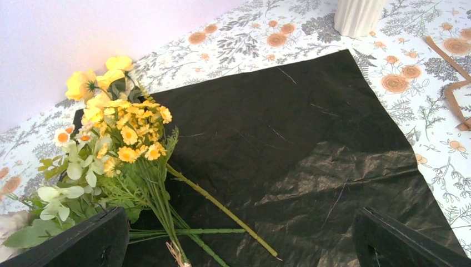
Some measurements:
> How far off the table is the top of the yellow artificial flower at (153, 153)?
~0.101 metres.
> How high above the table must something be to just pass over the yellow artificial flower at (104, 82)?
~0.048 metres.
